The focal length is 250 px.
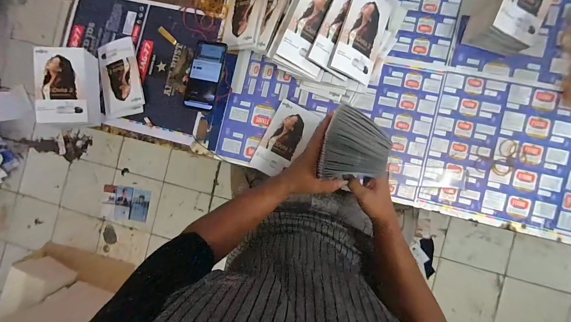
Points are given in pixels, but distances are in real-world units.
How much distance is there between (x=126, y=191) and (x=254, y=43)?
4.198 feet

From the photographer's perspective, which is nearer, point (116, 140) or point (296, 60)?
point (296, 60)

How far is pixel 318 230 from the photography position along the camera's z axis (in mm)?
519

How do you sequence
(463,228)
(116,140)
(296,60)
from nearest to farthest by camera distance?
(296,60)
(463,228)
(116,140)

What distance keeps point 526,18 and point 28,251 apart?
2417 mm

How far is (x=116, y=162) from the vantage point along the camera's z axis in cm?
145.0

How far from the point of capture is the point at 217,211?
466 millimetres

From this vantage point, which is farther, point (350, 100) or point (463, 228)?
point (463, 228)

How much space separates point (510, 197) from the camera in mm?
539

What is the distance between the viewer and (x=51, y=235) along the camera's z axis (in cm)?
151.9

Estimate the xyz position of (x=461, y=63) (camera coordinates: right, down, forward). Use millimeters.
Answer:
(393, -216, 551)

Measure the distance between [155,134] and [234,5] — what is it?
1.232 ft

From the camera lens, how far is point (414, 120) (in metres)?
0.561

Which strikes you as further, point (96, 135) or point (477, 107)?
point (96, 135)

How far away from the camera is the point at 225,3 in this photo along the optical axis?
61.5 cm

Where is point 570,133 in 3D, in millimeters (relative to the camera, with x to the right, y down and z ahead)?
(601, -58, 522)

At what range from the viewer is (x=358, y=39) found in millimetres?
514

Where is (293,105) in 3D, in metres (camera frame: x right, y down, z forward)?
(0.019, -0.132, 0.584)

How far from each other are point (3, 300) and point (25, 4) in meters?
1.739

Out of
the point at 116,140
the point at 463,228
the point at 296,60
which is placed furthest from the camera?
the point at 116,140

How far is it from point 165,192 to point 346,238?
121.6cm

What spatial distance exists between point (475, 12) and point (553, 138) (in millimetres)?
319

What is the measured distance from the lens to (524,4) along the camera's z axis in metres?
0.472
